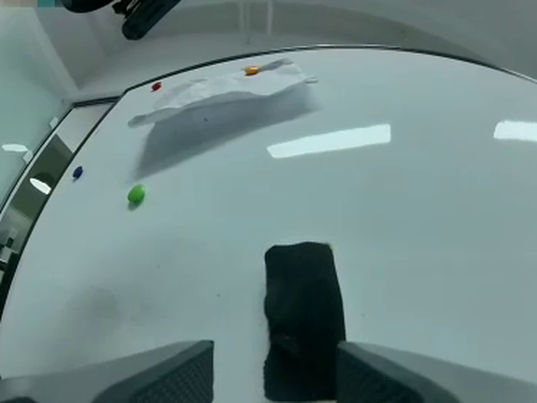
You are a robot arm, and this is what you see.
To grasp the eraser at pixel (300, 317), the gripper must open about 5.0 cm.
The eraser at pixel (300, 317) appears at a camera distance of 13.8 cm.
